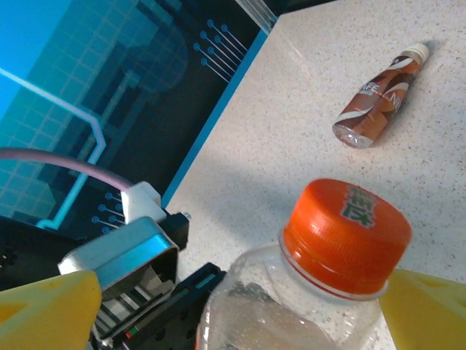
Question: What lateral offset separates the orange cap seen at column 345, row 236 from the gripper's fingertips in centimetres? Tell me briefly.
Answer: About 2.7 cm to the right.

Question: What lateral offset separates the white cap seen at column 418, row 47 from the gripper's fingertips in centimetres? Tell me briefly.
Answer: About 25.1 cm to the right.

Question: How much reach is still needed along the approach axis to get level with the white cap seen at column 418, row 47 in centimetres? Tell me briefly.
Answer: The white cap seen at column 418, row 47: 36.2 cm.

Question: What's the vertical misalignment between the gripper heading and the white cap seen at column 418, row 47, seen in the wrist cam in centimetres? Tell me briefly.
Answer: 6.1 cm up relative to the gripper axis.

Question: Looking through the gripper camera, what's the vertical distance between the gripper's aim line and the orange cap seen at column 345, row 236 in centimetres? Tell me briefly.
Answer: Should be 2.8 cm up.

